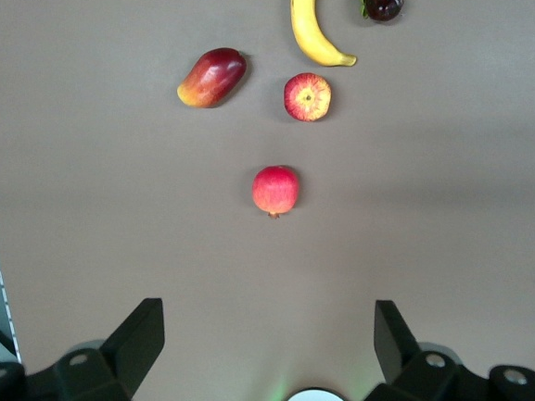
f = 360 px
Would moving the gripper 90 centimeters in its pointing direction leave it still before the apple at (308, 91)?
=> No.
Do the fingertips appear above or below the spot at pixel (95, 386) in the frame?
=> Above.
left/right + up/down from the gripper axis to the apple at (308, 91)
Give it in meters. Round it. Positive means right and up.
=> (+0.03, +0.16)
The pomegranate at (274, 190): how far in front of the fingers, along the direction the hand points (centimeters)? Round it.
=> 41
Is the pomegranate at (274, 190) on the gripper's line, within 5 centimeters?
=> Yes.
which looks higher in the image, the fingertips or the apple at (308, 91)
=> The apple at (308, 91).
